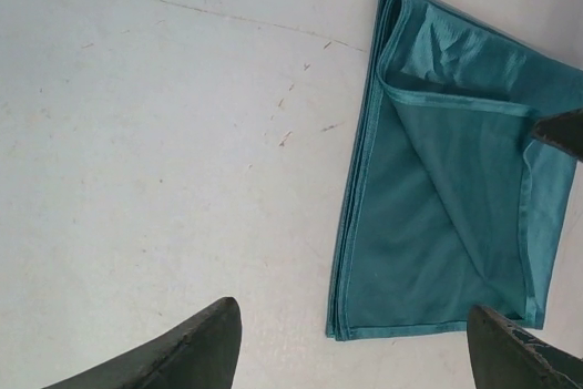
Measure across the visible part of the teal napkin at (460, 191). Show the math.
Real size ≈ 23.4 cm
Edge pixels: (435, 332), (490, 27)
Apparent size = √((490 − 435)² + (332 − 27)²) = 310 px
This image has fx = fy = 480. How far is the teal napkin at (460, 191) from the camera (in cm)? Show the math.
Distance from the camera = focal length × real size ÷ apparent size = 480 × 23.4 ÷ 310 = 36.2 cm
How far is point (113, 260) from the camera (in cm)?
24.0
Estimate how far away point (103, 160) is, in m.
0.227
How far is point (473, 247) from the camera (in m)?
0.395
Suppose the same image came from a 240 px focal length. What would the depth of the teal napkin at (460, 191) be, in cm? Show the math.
Distance from the camera = focal length × real size ÷ apparent size = 240 × 23.4 ÷ 310 = 18.1 cm
